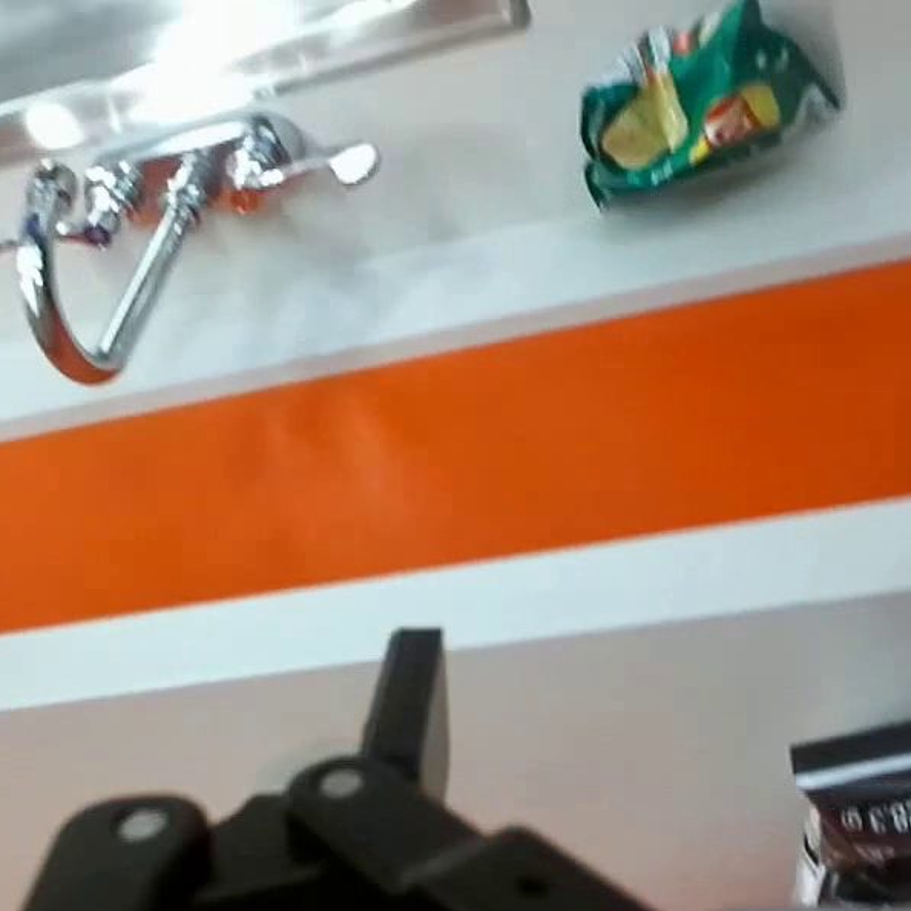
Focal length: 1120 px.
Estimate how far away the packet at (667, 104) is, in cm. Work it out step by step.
Real span: about 13.5 cm
Endpoints: (582, 134), (805, 56)
Apparent span = sqrt((805 - 582)^2 + (134 - 56)^2) = 236 px
Distance = focal length * real span / apparent span = 1120 * 13.5 / 236 = 64.1 cm
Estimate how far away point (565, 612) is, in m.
0.264
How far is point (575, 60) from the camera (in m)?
0.687
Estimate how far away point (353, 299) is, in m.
0.764
